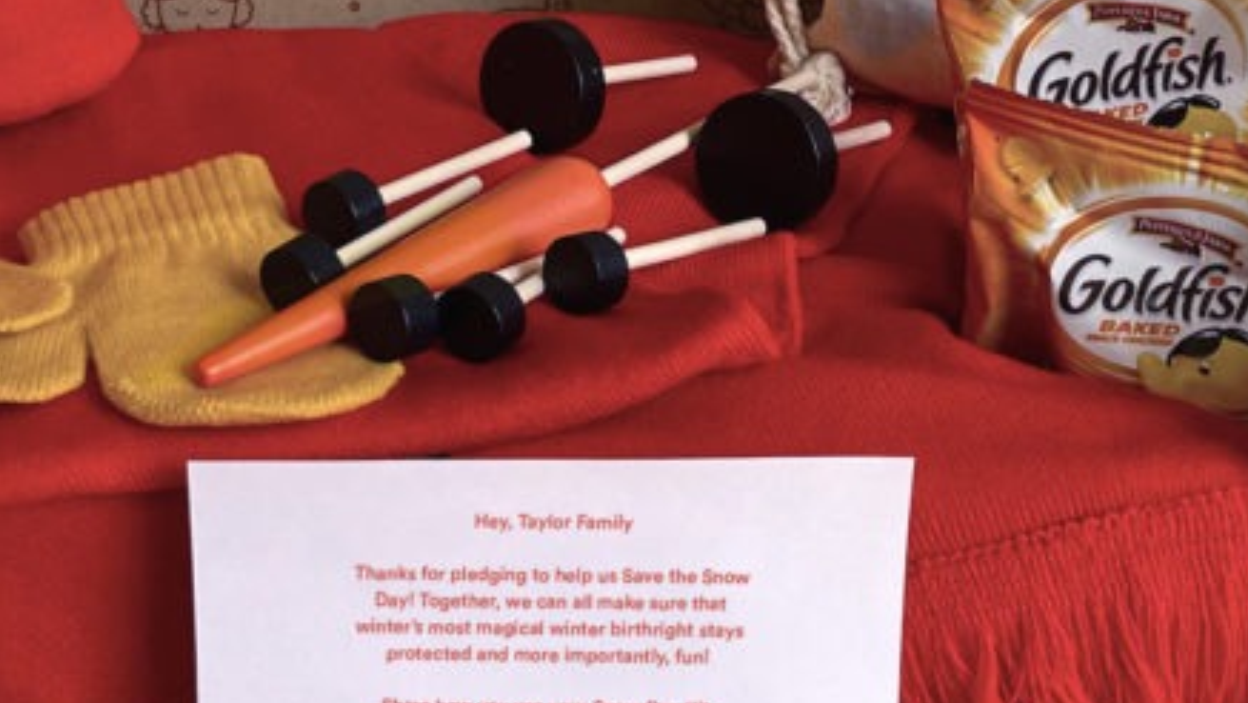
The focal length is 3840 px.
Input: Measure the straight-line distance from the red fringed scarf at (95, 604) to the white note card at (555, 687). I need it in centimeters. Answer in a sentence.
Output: The Euclidean distance from the red fringed scarf at (95, 604) to the white note card at (555, 687) measures 9.9 centimetres.
